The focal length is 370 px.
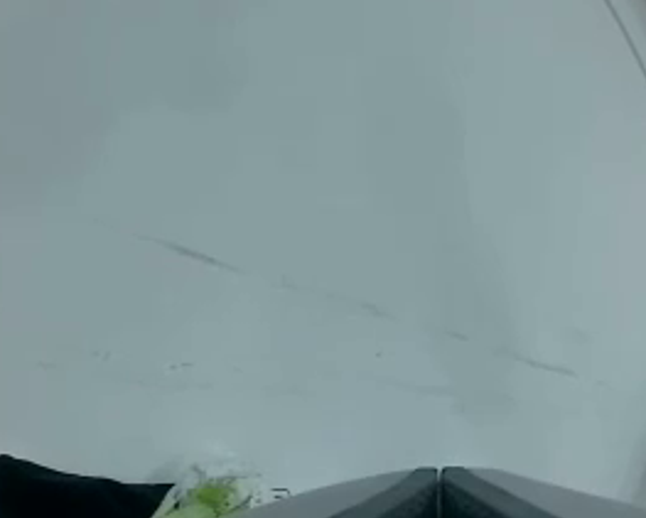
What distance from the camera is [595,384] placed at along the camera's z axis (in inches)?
34.81

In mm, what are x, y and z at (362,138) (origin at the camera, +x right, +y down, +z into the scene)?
(52, -177, 536)

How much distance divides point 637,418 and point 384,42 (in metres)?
1.683

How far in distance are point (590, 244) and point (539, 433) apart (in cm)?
53.1

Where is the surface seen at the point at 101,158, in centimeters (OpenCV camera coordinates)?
(-25.3, -11.4, 41.4)

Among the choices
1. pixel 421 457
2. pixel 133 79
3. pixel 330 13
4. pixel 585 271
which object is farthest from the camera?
pixel 585 271

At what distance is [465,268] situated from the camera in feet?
2.061

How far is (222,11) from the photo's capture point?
1.470 feet

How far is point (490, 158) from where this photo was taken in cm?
63.7

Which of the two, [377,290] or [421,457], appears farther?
[421,457]

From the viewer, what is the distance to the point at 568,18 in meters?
0.730

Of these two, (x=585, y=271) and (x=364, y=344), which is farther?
(x=585, y=271)

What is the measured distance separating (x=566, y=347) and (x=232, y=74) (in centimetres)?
92.5

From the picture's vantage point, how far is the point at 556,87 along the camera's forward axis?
716 millimetres

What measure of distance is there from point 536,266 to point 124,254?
2.445 ft

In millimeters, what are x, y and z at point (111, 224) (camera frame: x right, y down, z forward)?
(-242, -41, 423)

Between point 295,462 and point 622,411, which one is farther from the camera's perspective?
point 622,411

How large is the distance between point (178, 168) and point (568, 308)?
87.7 centimetres

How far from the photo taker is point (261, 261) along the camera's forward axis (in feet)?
1.611

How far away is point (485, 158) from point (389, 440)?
1.775 feet

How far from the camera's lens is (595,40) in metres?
0.785

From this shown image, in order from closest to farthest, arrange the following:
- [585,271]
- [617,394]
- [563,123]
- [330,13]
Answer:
1. [330,13]
2. [563,123]
3. [585,271]
4. [617,394]

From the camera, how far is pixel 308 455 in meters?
0.524
